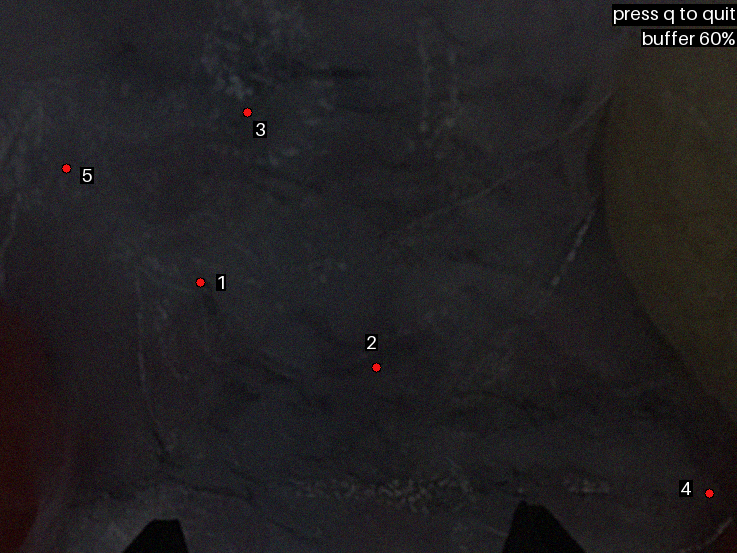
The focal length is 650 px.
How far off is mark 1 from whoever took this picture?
~14.0 centimetres
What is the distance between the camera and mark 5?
~14.0 centimetres
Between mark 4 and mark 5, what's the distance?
~17.5 centimetres
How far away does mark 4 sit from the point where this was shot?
~14.1 centimetres
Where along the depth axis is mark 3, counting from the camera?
~14.2 centimetres
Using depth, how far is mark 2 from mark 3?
~6.4 centimetres
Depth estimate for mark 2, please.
~14.1 centimetres
